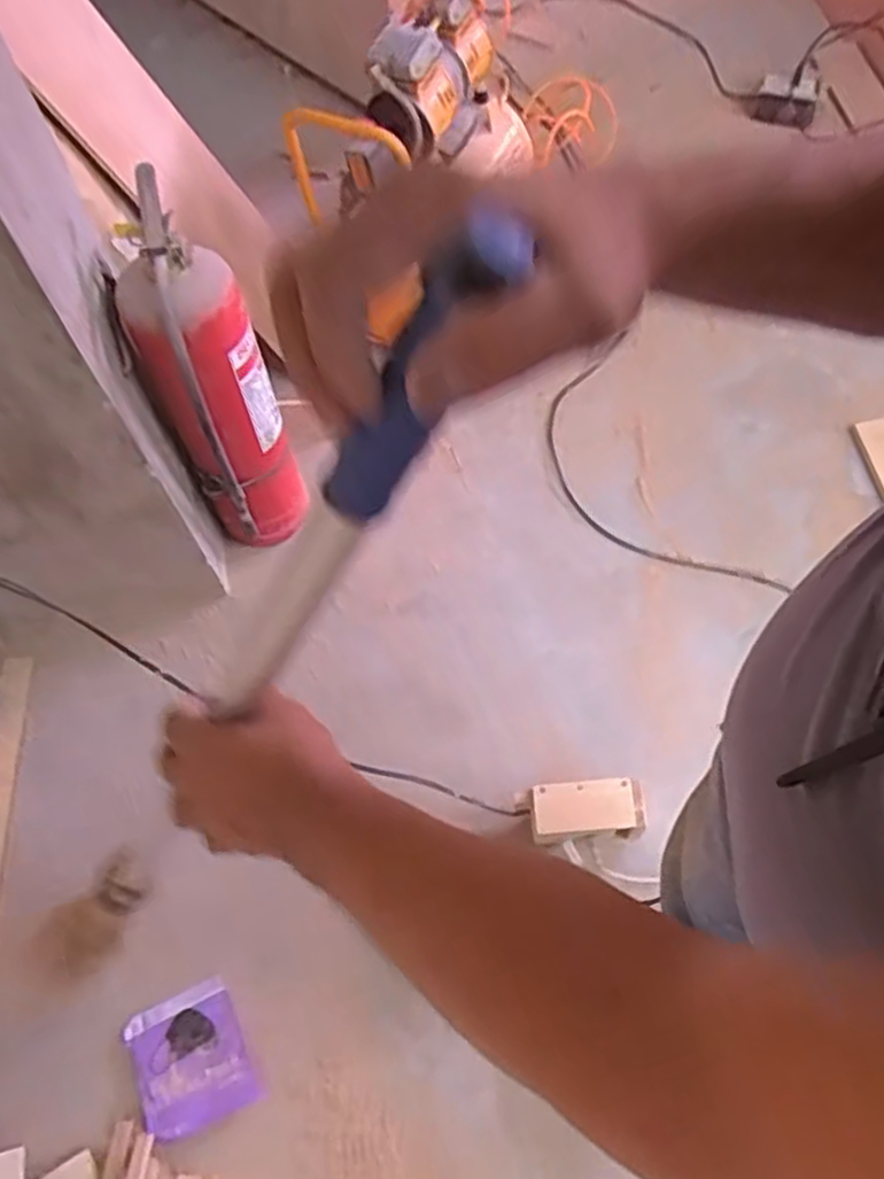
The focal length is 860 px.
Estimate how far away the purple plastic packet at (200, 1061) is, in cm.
121.6
